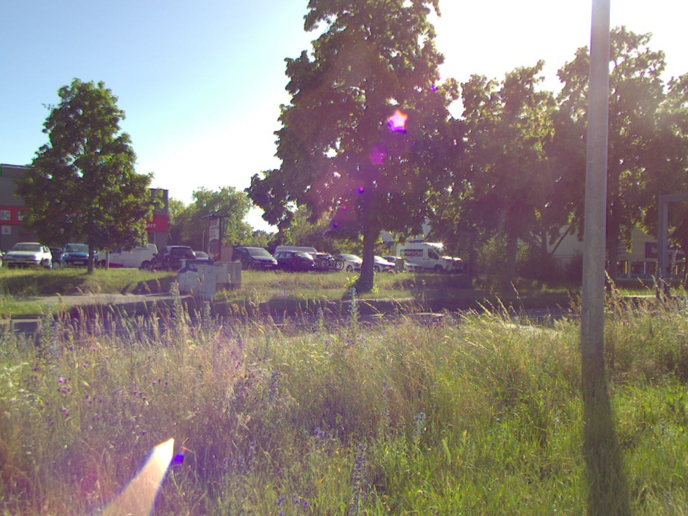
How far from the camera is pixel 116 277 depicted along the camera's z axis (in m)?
25.7

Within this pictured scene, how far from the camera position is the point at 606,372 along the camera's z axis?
6.13 metres

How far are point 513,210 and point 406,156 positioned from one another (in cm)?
781

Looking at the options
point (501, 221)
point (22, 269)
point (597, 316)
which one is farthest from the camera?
point (501, 221)

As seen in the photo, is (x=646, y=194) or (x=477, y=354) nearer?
(x=477, y=354)

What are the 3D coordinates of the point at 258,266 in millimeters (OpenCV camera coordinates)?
(-5108, 449, 33244)

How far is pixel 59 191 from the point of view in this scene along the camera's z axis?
956 inches

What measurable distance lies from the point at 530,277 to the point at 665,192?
35.2ft

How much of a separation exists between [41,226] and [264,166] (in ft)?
35.8

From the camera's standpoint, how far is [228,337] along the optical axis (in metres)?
5.03

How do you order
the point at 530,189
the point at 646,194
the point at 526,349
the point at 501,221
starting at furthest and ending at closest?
the point at 646,194 → the point at 501,221 → the point at 530,189 → the point at 526,349

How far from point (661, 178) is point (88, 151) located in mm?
32648

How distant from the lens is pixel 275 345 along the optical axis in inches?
198

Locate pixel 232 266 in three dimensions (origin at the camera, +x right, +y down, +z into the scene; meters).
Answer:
(-5.47, 0.37, 27.43)

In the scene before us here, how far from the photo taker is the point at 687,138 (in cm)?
4338

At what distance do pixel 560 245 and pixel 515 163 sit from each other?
28.5m

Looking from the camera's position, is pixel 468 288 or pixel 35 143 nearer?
pixel 35 143

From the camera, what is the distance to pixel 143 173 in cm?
2555

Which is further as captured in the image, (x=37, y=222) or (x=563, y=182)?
(x=563, y=182)

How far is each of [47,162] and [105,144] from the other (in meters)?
2.56

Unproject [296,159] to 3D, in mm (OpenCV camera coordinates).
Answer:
(-2112, -4128, 24862)

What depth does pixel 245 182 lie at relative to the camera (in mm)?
27346

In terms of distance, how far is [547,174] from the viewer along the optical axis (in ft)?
97.7
